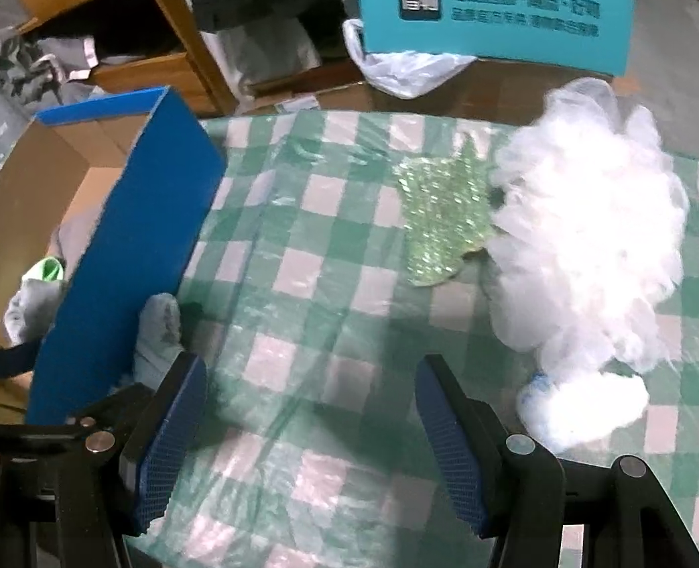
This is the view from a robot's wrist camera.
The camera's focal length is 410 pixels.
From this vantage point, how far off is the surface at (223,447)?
Depth: 10.3 inches.
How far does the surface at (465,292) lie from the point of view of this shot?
Approximately 11.5 inches.
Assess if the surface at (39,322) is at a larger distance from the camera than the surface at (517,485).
Yes
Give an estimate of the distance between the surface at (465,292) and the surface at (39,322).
Roughly 11.9 inches.
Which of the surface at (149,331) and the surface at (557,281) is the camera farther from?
Farther: the surface at (149,331)
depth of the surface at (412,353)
Roughly 11.1 inches from the viewpoint.
